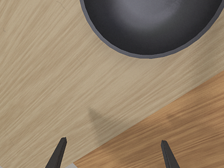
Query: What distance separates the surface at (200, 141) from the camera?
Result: 194mm.
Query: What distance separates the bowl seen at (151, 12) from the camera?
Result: 147mm.
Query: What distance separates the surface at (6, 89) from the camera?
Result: 212mm.
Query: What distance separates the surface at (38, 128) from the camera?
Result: 228mm.
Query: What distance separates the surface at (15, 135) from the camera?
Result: 241mm.
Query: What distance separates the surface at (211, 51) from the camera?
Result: 154mm.
